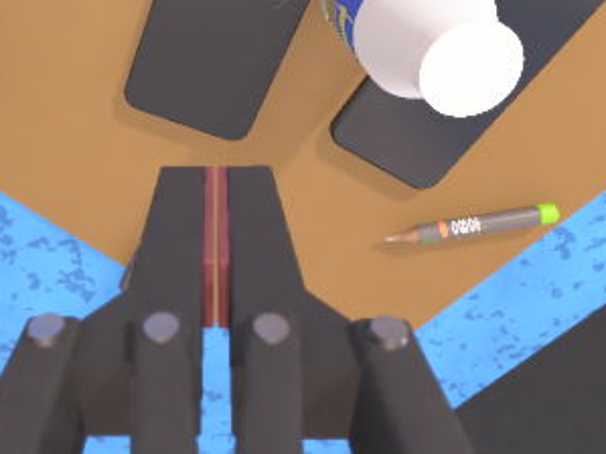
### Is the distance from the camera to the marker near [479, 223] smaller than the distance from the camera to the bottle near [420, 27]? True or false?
false

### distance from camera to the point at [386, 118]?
about 302 mm

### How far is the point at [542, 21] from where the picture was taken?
about 284 mm

